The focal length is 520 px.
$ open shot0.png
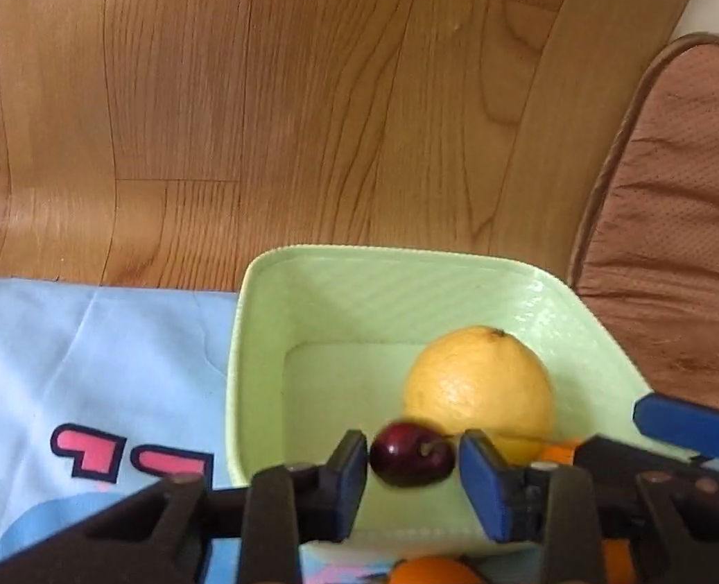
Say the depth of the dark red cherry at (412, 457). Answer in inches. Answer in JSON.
{"estimate_in": 5.7}
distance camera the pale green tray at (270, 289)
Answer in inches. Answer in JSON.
{"estimate_in": 9.9}
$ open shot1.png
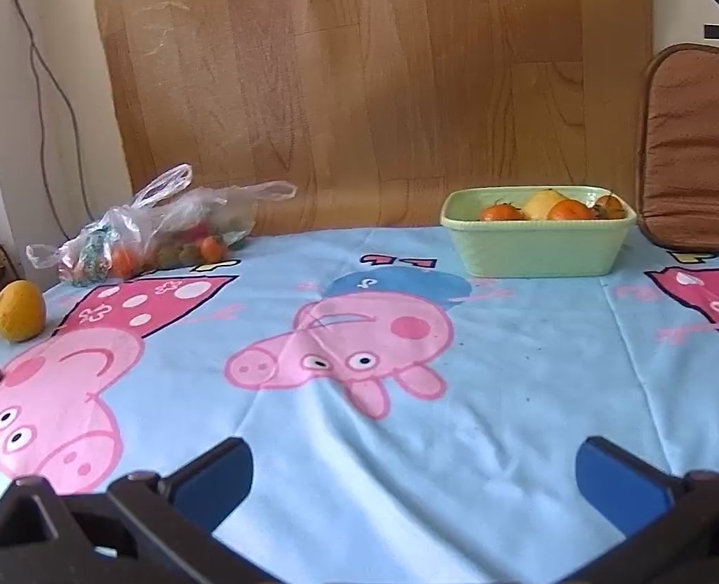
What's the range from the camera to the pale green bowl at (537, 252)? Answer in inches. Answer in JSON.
{"estimate_in": 16.2}
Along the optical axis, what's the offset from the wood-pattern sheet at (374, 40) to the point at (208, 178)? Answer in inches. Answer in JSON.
{"estimate_in": 6.1}
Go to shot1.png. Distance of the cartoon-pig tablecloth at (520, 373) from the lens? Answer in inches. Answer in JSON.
{"estimate_in": 11.8}
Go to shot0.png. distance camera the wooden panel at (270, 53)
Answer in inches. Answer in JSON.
{"estimate_in": 10.8}
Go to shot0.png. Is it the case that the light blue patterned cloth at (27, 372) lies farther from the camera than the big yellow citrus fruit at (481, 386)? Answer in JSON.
{"estimate": true}
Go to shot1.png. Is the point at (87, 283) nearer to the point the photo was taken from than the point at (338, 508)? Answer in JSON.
{"estimate": false}
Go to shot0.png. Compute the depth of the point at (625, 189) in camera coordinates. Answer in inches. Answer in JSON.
{"estimate_in": 13.1}
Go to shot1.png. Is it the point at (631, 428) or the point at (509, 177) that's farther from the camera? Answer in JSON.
{"estimate": "point at (509, 177)"}
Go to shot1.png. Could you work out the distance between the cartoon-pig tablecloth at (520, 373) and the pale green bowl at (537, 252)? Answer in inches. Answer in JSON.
{"estimate_in": 5.8}
